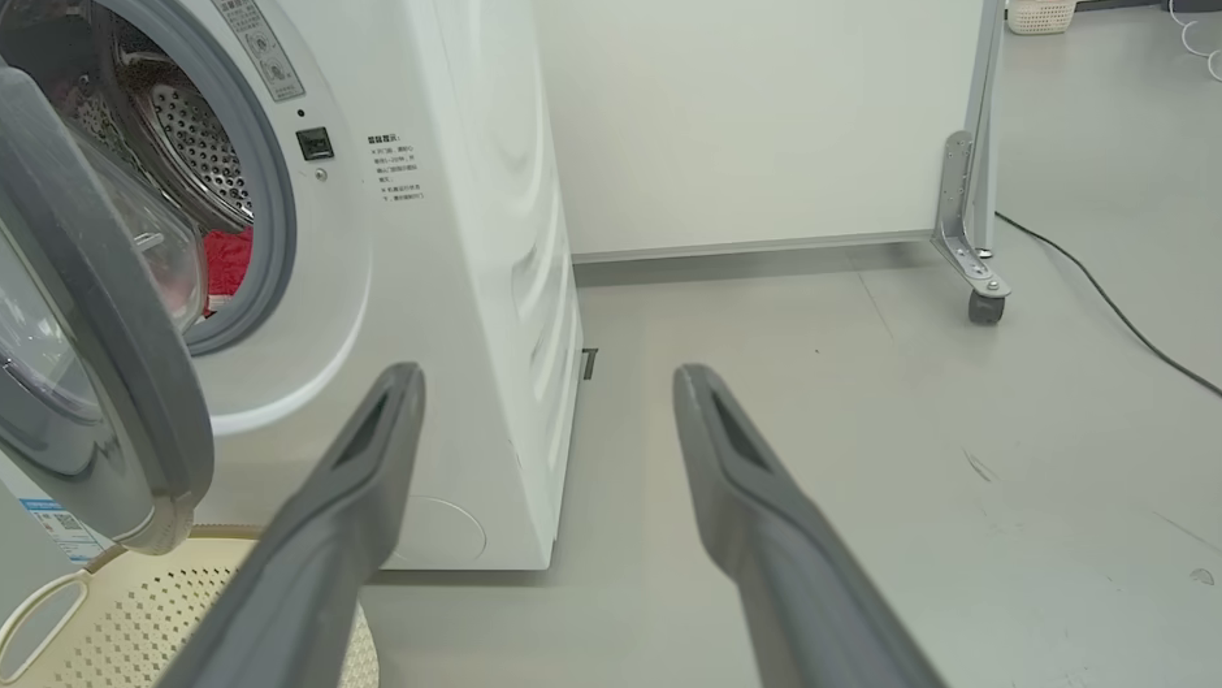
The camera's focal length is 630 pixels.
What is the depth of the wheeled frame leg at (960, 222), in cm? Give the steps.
True size: about 25.2 cm
Endpoints: (943, 152), (985, 323)
Apparent size = sqrt((985 - 943)^2 + (323 - 152)^2) = 176 px
Depth = focal length * true size / apparent size = 630 * 25.2 / 176 = 90.2 cm
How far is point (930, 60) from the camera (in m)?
0.827
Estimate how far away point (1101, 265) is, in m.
0.935
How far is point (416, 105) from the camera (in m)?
0.393
